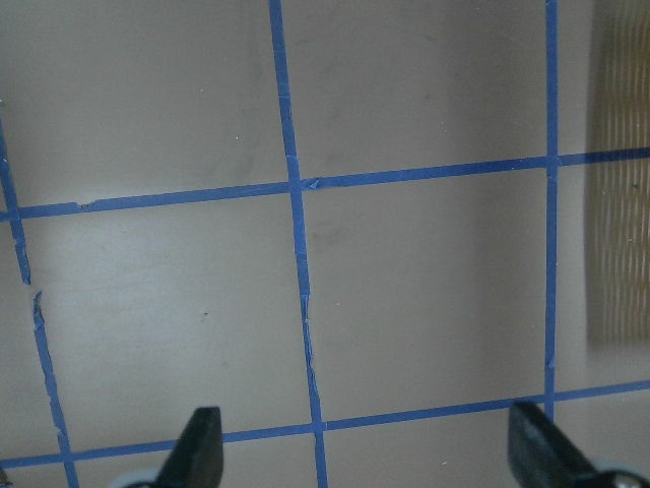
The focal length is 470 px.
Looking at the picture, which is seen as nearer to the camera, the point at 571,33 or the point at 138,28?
the point at 138,28

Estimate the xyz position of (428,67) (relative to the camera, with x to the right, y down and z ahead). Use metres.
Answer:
(0.088, -0.153, 0.406)

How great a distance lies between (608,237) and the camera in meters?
0.453

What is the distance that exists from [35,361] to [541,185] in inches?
19.54

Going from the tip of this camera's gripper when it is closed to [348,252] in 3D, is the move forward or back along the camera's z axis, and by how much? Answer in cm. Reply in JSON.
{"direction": "forward", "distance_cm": 27.6}

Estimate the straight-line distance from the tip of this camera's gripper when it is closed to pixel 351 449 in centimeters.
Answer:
35.5

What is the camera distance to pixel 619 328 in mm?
475

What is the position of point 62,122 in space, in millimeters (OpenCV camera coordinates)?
(-220, -103, 393)

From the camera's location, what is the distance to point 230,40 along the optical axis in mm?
390

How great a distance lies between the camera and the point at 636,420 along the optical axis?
501 mm

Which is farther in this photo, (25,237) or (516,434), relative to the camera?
(25,237)

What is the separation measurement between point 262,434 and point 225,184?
250 mm

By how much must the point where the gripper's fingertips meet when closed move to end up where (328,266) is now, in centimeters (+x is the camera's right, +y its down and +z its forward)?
(-1.0, -3.8, 27.8)

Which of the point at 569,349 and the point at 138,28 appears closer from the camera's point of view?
the point at 138,28

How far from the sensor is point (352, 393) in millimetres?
468

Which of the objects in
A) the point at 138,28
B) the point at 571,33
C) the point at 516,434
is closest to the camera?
the point at 516,434

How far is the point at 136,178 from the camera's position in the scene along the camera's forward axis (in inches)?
16.04

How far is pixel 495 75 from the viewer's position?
412 millimetres

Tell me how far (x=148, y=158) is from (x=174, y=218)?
55mm

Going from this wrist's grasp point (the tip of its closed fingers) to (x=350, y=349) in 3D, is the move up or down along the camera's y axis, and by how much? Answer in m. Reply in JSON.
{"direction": "down", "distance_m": 0.043}

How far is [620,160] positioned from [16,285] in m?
0.561

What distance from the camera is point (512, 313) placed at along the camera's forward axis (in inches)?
18.23

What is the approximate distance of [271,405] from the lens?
1.523ft

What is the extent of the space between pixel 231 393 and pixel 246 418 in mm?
30

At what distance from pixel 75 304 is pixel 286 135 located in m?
0.244

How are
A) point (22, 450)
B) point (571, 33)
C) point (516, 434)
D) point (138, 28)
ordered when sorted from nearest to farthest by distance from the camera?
1. point (516, 434)
2. point (138, 28)
3. point (571, 33)
4. point (22, 450)

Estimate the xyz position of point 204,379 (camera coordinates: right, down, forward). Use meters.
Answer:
(-0.117, 0.129, 0.452)
